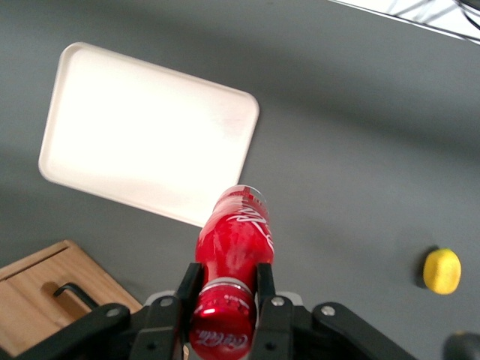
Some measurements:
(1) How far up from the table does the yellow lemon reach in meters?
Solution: The yellow lemon rises 0.038 meters from the table.
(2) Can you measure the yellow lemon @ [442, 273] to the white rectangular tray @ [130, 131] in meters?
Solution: The vector from the yellow lemon @ [442, 273] to the white rectangular tray @ [130, 131] has a length of 0.634 meters.
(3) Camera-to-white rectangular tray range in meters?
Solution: The estimated depth of the white rectangular tray from the camera is 0.542 meters.
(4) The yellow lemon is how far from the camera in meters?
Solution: From the look of it, the yellow lemon is 0.526 meters from the camera.
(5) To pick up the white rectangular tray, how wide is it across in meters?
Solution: From the image, the width of the white rectangular tray is estimated at 0.266 meters.
